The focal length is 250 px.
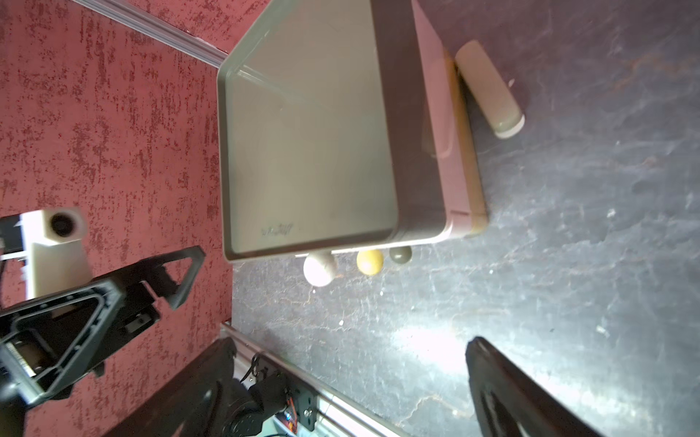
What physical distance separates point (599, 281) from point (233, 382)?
0.550m

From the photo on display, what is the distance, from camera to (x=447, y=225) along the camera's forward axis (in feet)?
0.583

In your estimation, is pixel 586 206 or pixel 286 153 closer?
pixel 286 153

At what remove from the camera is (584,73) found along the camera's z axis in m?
0.239

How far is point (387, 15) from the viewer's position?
0.515ft

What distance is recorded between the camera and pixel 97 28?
543mm

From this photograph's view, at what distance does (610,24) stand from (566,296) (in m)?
0.244

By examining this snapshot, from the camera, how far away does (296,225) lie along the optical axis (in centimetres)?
18.6

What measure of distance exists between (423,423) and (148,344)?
650 mm

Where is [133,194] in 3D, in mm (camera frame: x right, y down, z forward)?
(-506, -43, 585)

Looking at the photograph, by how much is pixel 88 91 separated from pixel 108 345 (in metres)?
0.585

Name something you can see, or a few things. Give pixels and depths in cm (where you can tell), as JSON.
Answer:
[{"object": "white knob", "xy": [318, 270]}, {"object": "beige cylinder", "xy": [490, 88], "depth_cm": 25.5}]

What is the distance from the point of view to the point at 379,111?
0.141 metres

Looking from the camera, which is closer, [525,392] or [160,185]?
[525,392]

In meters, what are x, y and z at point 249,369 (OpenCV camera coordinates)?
(-0.225, 0.342, 0.578)

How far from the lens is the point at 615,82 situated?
0.740 ft

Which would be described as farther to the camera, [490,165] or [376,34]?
[490,165]

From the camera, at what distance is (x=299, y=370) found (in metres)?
0.502
